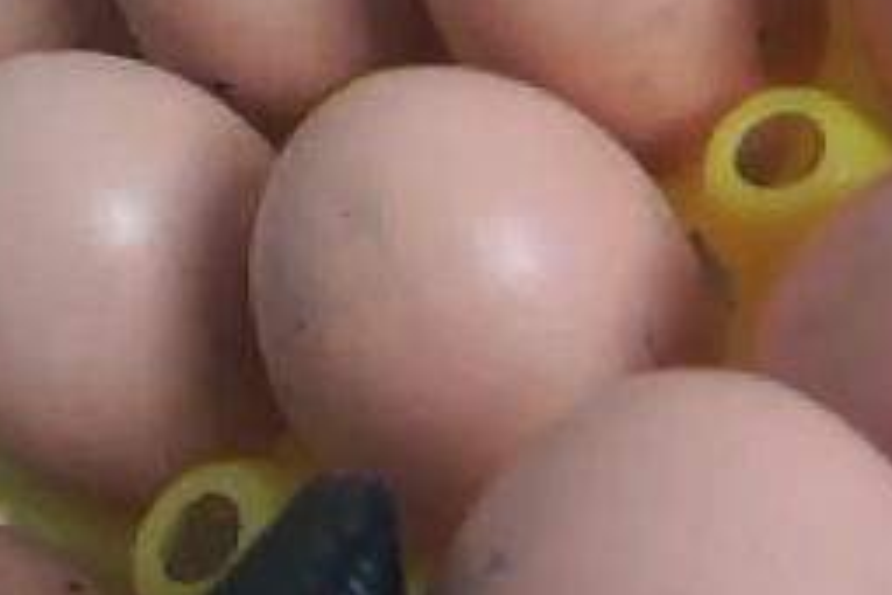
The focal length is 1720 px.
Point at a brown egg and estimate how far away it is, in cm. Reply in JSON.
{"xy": [75, 190], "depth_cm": 16.3}
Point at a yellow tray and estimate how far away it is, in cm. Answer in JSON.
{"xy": [792, 155], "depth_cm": 16.3}
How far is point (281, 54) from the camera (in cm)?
18.5
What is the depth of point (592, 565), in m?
0.094
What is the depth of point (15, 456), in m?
0.172
